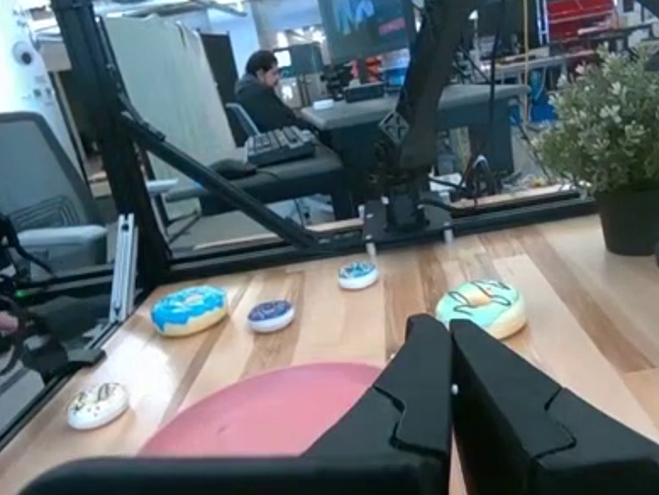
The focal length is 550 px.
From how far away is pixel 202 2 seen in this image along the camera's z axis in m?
4.162

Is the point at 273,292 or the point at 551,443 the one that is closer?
the point at 551,443

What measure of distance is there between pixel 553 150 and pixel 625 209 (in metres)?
0.100

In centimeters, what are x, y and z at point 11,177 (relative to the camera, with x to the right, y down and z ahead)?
(-98.8, -22.0, 183.3)

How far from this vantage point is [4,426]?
51.5 cm

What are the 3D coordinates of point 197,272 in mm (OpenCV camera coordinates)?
(-184, 35, 806)

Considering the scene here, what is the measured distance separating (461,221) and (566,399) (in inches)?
28.07

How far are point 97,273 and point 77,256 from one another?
0.720 m

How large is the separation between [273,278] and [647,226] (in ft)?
1.502

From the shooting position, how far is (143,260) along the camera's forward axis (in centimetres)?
79.1

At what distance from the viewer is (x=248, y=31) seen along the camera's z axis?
4.284 metres

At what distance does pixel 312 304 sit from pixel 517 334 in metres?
0.244

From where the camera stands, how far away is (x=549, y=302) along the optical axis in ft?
1.694

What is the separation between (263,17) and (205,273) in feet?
12.776

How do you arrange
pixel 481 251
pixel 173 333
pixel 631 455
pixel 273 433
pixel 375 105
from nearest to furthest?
pixel 631 455, pixel 273 433, pixel 173 333, pixel 481 251, pixel 375 105

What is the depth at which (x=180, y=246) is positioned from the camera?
863 mm

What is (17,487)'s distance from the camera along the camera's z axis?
1.409 feet

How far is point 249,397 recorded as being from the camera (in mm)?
440

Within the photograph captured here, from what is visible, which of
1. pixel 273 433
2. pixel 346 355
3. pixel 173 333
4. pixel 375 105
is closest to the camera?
pixel 273 433

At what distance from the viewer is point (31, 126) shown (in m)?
1.917

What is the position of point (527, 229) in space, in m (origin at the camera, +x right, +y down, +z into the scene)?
(0.269, -0.024, 0.720)

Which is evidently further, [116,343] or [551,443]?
[116,343]

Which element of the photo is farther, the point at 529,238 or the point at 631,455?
the point at 529,238
